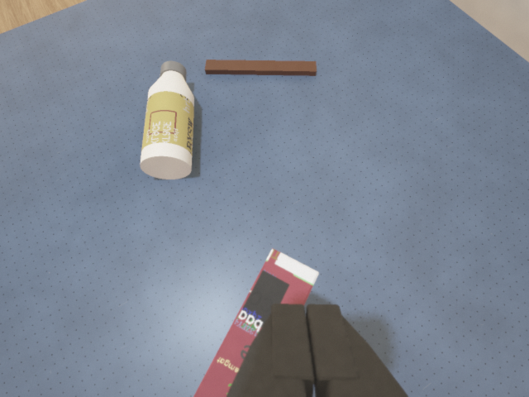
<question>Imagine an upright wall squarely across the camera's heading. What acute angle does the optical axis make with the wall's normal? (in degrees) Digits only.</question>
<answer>67</answer>
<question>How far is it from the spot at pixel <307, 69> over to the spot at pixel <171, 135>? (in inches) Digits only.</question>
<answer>7.7</answer>
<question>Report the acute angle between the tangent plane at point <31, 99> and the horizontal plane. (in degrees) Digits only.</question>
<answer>0</answer>
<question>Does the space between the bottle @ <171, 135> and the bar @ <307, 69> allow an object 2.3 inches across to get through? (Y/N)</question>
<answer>N</answer>
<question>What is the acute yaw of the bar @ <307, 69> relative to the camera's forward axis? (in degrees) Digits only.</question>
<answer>84</answer>
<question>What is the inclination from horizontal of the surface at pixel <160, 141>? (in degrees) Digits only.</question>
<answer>3</answer>
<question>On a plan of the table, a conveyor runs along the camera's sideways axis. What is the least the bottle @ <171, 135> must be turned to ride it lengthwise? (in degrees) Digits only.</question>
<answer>87</answer>
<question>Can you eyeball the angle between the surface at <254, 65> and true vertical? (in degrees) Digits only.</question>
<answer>90</answer>
